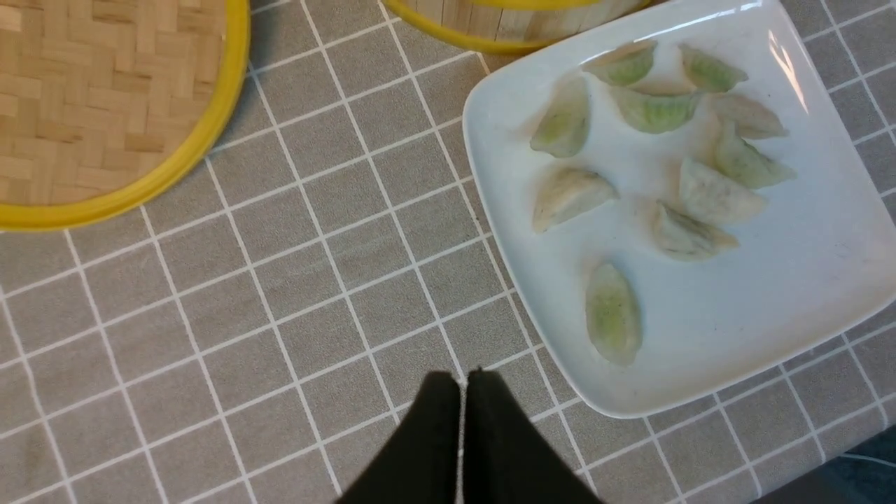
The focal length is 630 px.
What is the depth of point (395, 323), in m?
0.39
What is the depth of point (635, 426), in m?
0.39
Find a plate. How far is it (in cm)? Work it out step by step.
Pixel: (735, 314)
Opposite edges: (601, 27), (758, 372)
Span in the image = √((758 − 601)² + (372 − 27)²) = 379 px
Actual span ≈ 23.8 cm
Depth = focal length × actual span / span in the image = 630 × 23.8 / 379 = 39.6 cm
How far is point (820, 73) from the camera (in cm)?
43.0
